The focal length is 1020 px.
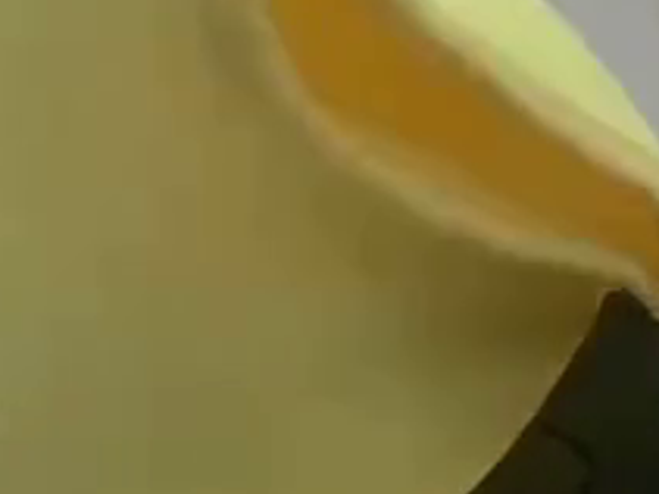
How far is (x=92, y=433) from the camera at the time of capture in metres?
0.165

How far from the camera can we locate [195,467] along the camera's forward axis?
16.1 centimetres

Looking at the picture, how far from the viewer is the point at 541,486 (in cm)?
6.5

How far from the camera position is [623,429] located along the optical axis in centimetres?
7.1

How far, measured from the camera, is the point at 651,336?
89 millimetres
